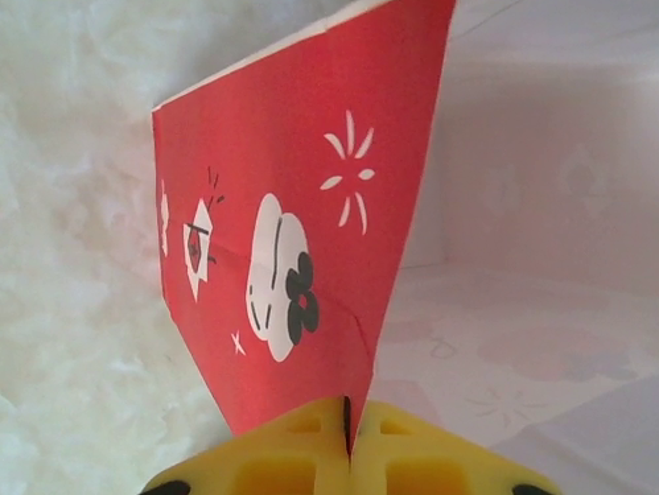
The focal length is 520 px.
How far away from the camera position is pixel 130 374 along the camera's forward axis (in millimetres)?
309

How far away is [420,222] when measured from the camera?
1.250ft

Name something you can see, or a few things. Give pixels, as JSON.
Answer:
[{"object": "red bag", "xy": [291, 248]}]

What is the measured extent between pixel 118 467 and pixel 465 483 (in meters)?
0.302

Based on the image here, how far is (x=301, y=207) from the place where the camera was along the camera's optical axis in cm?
10.6

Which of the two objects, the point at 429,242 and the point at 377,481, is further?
the point at 429,242

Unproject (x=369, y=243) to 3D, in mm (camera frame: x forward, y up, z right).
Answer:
(83, 1, 6)

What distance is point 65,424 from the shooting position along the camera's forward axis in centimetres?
29.7

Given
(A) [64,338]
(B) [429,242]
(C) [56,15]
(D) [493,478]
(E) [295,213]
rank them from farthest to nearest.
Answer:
(B) [429,242] > (A) [64,338] > (C) [56,15] > (E) [295,213] > (D) [493,478]

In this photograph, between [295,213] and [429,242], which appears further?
[429,242]

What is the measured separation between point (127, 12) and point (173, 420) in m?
0.239

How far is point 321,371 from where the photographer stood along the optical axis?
101 millimetres

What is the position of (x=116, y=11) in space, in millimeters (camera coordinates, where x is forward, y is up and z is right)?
(281, 128, -115)

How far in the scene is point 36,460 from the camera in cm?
29.2

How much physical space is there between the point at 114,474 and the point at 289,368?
0.828 ft

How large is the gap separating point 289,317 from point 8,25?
0.245m

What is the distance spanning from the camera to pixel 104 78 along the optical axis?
0.283 metres

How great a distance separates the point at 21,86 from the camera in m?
0.266
